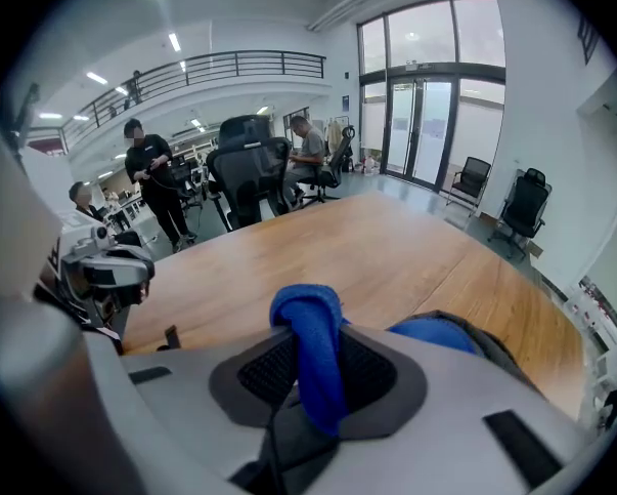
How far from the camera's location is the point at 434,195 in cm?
263.6

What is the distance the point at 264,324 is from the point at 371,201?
57.2 cm

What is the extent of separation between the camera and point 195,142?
12.697 feet

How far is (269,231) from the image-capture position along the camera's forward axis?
0.472 meters

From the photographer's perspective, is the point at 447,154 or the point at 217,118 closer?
the point at 447,154

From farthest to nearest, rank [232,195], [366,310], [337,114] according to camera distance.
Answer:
[337,114] → [232,195] → [366,310]

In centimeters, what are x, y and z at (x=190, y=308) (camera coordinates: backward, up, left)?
(-27.2, -12.8, 25.0)

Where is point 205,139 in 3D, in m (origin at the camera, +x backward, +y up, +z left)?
(-3.913, 3.450, 3.366)

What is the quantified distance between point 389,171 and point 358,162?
1002 millimetres

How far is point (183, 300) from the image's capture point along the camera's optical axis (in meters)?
0.288

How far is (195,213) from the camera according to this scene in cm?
276.0

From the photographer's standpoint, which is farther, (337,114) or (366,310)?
(337,114)

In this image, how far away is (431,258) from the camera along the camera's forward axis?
0.319 metres

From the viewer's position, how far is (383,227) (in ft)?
1.435

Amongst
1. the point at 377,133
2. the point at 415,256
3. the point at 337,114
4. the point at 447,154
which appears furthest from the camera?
the point at 337,114

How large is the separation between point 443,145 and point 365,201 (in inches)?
139.22

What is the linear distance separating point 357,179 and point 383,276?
3.760m

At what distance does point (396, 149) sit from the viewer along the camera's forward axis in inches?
124.33

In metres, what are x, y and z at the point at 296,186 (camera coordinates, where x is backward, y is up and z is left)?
(-2.343, 0.967, 0.199)

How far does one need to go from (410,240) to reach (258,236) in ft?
1.452

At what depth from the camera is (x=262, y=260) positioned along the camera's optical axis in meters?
0.371

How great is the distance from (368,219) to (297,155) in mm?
1712

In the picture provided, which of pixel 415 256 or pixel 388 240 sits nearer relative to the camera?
pixel 415 256
